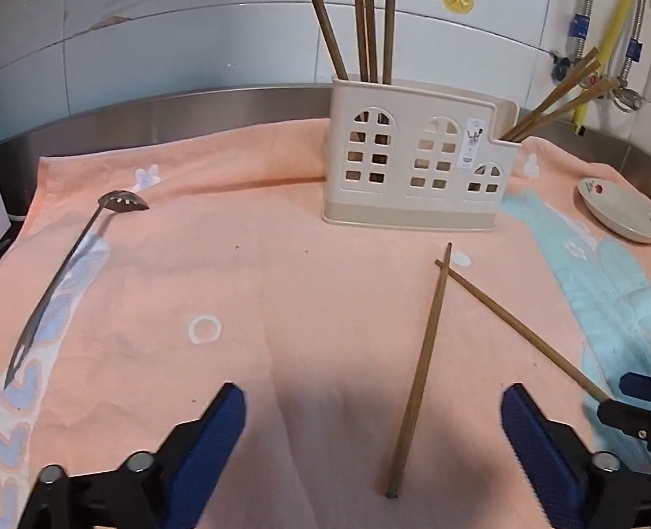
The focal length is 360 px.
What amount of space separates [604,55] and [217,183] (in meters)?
0.631

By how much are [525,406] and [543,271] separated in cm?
28.2

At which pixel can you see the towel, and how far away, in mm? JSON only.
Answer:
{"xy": [254, 274], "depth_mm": 287}

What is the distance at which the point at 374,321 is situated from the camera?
25.1 cm

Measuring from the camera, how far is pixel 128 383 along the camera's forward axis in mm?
196

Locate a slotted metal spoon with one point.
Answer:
(62, 274)

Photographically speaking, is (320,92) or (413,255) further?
(320,92)

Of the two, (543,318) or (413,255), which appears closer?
(543,318)

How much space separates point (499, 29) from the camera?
1.247 ft

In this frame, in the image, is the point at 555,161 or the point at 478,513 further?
the point at 555,161

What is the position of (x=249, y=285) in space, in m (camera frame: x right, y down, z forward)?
(-0.060, 0.016, 0.276)

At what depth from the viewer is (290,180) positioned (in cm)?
41.7

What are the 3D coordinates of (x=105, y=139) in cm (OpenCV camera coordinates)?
(-27.8, -15.8, 36.3)

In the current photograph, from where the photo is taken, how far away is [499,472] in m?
0.158

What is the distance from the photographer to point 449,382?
0.210m

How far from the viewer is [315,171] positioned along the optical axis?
41.9cm

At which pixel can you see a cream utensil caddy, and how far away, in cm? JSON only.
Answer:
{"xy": [415, 171], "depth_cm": 31.8}

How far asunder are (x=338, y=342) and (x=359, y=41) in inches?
9.02

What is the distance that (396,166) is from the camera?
1.038ft

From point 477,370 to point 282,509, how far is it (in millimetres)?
154
